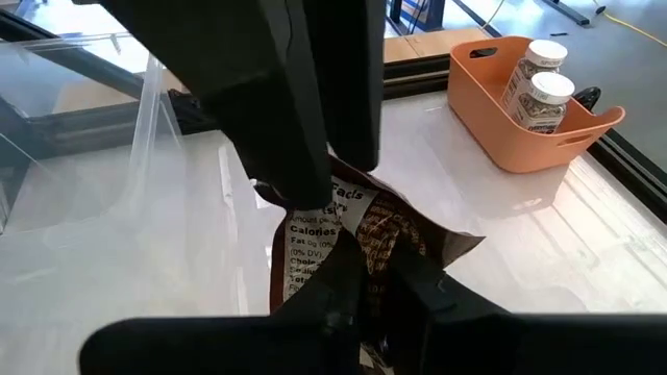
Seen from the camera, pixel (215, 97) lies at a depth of 2.9 in.
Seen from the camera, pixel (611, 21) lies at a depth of 101.2 in.
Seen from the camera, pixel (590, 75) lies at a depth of 82.7 in.
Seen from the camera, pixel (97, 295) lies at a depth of 12.9 in.
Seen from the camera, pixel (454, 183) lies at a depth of 16.7 in.
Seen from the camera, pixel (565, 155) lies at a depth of 16.2 in.
